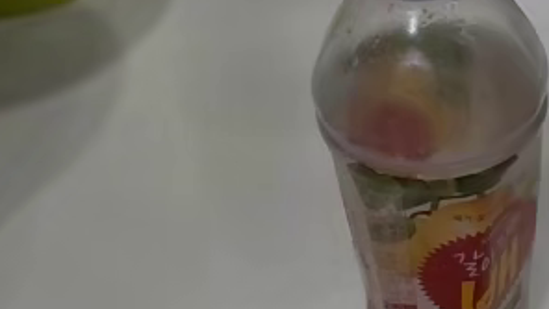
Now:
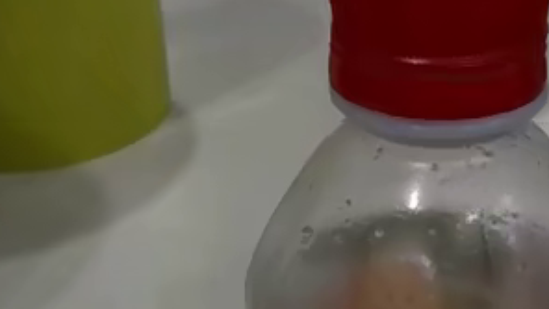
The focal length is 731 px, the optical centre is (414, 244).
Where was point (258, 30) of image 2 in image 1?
out of view
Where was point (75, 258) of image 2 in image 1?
[107, 86]
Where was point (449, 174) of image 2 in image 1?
[433, 13]
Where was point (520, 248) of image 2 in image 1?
[478, 49]
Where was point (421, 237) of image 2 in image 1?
[421, 52]
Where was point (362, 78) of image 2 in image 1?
out of view
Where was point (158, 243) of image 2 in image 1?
[174, 63]
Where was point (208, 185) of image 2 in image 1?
[201, 4]
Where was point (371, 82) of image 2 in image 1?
out of view
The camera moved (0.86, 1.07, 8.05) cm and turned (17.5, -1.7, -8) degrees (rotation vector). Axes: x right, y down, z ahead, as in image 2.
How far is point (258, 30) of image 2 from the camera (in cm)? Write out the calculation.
Same point in image 1: out of view, so can't triangulate
Depth ≈ 63.7 cm
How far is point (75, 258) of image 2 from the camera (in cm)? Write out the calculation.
Same point in image 1: (107, 86)
Lens distortion: small
With the camera's turn undone = (107, 86) rotated by (-17.5, 1.7, 8) degrees = (149, 274)
Parallax in x = 149 - 75 = 74 px
Pixels from centre = 149 - 414 = -265 px
Depth = (focal length * move right - pixels from centre * move ahead) / parallax = (731 * 0.86 - (-265) * 8.05) / 74 = (628.66 - (-2133.25)) / 74 = 2761.91 / 74 = 37.3 cm
